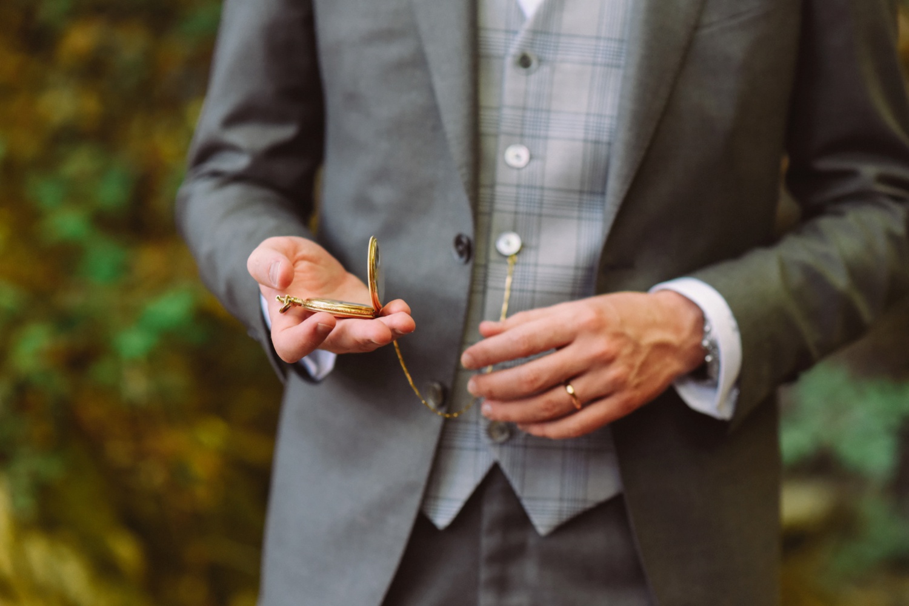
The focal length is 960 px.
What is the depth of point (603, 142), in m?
0.69
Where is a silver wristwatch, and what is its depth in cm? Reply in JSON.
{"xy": [710, 355], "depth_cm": 68.2}
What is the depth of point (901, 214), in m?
0.75
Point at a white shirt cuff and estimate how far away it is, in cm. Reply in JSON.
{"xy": [725, 342], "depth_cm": 66.8}
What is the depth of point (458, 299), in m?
0.68
